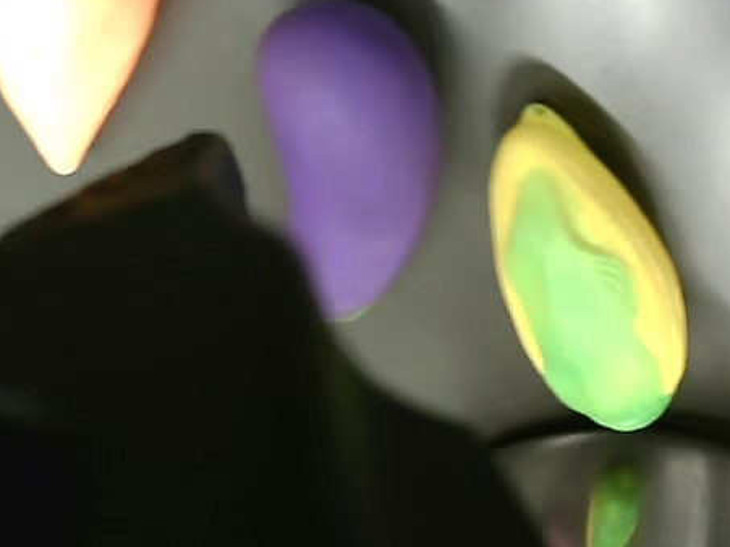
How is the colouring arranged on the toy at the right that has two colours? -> A green patch surrounded by yellow
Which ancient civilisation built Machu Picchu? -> The Inca
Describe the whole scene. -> Several brightly coloured toy-like pieces, including a purple one, a yellow and green one and an orange tapered one, lie on a grey surface. A large dark shape fills the lower left, and part of a round, shiny container shows at the bottom right with something green in it.
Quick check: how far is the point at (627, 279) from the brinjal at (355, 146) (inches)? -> 3.1
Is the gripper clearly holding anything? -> No, nothing is clearly held
